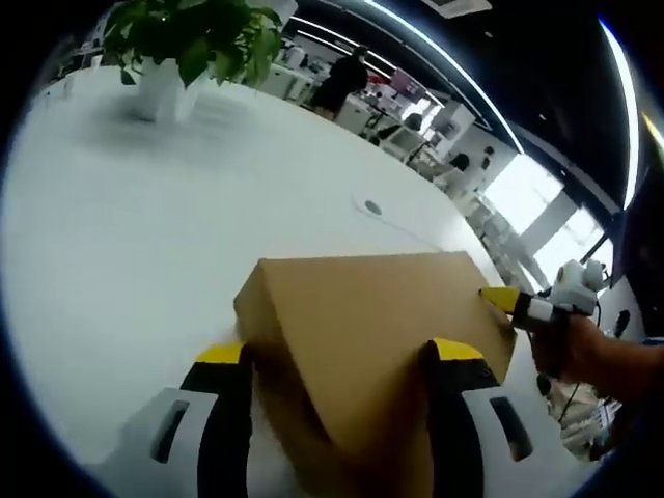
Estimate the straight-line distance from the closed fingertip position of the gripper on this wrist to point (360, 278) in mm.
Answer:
35

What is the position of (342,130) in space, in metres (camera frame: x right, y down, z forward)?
(0.011, -0.470, 0.795)

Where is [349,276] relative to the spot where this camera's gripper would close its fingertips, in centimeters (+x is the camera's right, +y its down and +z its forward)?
(0.8, -3.4, 0.0)

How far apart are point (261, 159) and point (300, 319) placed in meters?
0.327

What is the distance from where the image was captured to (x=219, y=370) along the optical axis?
0.075 meters

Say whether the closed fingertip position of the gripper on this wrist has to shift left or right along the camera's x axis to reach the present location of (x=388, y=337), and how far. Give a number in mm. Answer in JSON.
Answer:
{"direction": "right", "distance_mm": 28}

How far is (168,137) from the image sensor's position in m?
0.242

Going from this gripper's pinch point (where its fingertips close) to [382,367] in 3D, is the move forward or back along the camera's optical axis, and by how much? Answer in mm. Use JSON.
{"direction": "back", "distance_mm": 34}

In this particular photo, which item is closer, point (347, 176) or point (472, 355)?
point (472, 355)

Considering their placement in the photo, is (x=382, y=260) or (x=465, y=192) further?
(x=465, y=192)

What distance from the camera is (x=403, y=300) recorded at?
0.447 feet

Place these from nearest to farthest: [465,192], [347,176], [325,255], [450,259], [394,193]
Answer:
[450,259] < [325,255] < [347,176] < [394,193] < [465,192]

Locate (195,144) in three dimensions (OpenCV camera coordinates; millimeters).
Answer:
(-233, -164, 268)

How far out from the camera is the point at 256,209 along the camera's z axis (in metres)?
0.254

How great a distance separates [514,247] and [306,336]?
15.594 ft

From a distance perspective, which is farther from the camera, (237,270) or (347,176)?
(347,176)

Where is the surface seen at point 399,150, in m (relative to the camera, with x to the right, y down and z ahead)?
(0.737, -1.184, 2.455)

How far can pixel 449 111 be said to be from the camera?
4.796m

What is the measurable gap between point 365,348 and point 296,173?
33.2 cm

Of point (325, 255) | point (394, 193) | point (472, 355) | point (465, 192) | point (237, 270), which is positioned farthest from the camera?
point (465, 192)

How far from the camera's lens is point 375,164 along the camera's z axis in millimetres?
666

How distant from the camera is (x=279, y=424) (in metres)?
0.082

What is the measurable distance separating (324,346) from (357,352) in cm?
1.6

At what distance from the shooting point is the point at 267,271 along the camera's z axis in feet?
0.323

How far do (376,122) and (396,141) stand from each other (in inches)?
40.88

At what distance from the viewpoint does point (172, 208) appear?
18.3cm

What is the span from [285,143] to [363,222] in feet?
0.812
